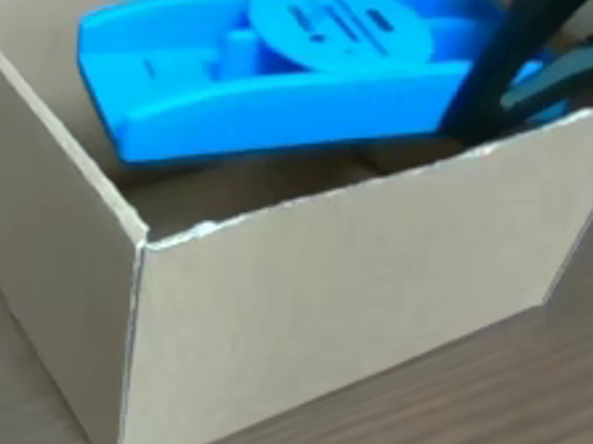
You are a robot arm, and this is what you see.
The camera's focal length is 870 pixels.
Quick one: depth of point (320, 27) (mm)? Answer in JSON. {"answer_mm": 251}
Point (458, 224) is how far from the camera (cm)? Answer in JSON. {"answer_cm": 28.7}
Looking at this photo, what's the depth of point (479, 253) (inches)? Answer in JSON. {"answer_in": 12.1}
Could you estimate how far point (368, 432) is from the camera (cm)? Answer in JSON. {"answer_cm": 29.6}
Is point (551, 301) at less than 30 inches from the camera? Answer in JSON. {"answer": true}
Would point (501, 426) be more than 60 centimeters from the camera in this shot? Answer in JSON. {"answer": false}
